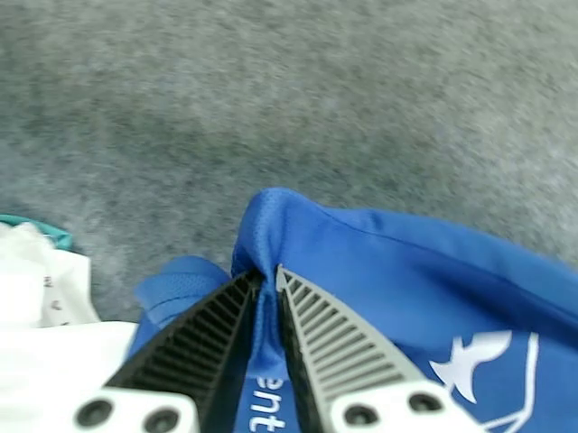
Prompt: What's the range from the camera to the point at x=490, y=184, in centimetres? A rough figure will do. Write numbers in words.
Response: Twenty-six centimetres

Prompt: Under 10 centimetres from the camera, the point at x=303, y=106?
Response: No

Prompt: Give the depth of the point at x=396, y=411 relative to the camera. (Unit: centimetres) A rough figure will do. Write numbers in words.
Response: Seven centimetres

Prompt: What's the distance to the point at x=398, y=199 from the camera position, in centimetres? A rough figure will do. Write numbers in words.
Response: Twenty-five centimetres

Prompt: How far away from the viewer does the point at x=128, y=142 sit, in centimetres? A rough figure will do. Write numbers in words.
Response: Twenty-three centimetres

